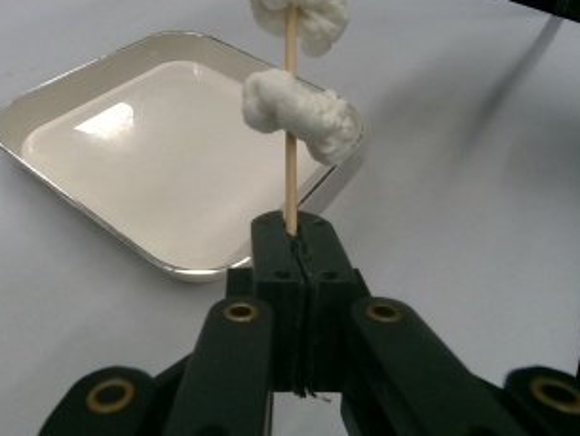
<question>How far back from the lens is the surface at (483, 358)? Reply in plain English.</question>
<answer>From the lens, the surface at (483, 358) is about 173 millimetres away.</answer>
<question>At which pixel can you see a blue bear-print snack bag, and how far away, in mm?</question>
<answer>I can't spot any blue bear-print snack bag.</answer>
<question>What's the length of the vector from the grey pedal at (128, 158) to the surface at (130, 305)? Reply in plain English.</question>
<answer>I can't see the grey pedal here.</answer>
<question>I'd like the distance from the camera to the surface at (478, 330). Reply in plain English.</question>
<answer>The distance between the camera and the surface at (478, 330) comes out to 182 millimetres.</answer>
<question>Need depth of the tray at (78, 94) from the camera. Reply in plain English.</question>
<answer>The photo places the tray at (78, 94) at a depth of 222 millimetres.</answer>
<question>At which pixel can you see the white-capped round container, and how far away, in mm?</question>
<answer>I can't answer that: there isn't a white-capped round container in the photo.</answer>
